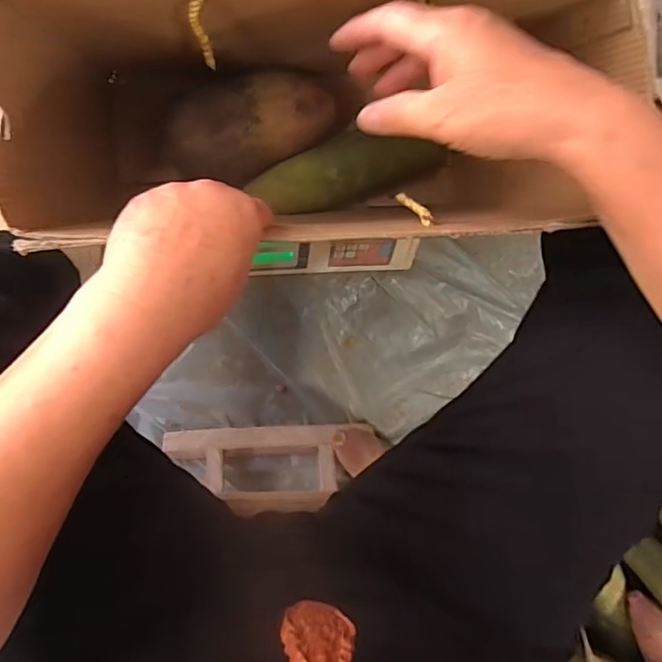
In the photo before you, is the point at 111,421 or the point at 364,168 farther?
the point at 364,168

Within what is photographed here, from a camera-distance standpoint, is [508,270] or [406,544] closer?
[406,544]

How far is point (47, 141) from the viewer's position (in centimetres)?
35.5

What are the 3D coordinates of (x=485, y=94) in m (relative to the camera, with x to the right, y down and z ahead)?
(0.071, -0.109, 0.237)

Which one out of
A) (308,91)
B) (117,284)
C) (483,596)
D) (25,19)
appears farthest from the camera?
(308,91)

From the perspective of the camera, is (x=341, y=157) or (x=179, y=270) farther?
(x=341, y=157)

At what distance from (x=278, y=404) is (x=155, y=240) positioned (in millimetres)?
497

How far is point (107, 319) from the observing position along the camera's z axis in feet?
0.738

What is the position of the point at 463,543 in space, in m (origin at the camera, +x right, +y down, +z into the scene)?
(0.097, 0.154, 0.424)

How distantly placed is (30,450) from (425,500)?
311 mm

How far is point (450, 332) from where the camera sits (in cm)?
72.4

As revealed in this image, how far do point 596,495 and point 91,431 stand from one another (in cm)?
34.0

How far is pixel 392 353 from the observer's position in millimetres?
719

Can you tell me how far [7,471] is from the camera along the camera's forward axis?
0.208 metres

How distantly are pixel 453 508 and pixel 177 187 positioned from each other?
31.5cm

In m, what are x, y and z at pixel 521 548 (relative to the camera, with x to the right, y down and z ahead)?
(0.136, 0.153, 0.416)

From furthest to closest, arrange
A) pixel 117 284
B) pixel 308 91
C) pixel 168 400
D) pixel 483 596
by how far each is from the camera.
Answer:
pixel 168 400 > pixel 308 91 > pixel 483 596 > pixel 117 284

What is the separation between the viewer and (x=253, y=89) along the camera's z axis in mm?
448

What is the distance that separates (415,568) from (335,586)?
0.203 feet

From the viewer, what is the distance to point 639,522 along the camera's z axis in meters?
0.386

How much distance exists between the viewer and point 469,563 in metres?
0.420

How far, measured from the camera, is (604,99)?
227mm
